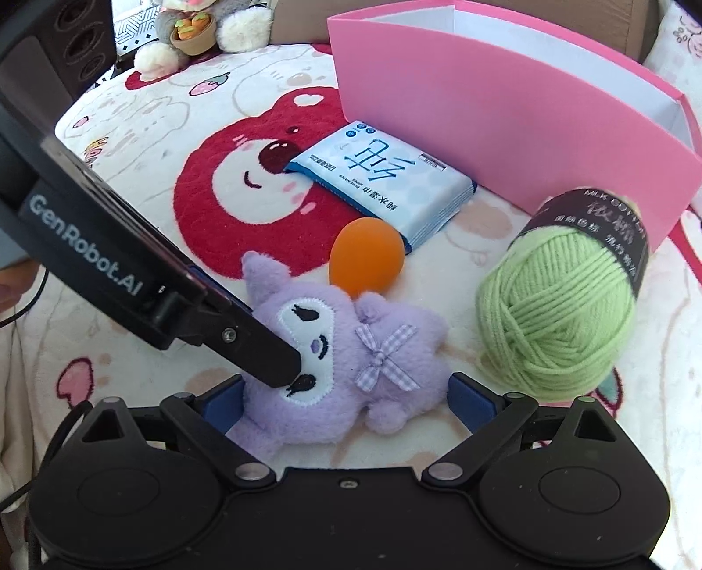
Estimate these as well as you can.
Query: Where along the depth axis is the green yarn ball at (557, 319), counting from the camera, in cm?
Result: Around 10.2 centimeters.
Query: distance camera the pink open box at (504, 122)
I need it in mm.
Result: 164 millimeters or so.
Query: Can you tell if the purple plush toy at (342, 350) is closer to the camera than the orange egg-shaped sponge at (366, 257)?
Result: Yes
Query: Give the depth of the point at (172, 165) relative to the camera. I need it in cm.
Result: Its depth is about 27.3 centimeters.
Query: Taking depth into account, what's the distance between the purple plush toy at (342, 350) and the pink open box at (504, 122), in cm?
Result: I get 16.9 centimeters.
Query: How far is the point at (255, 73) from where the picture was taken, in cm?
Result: The camera is 39.1 centimeters from the point at (255, 73).
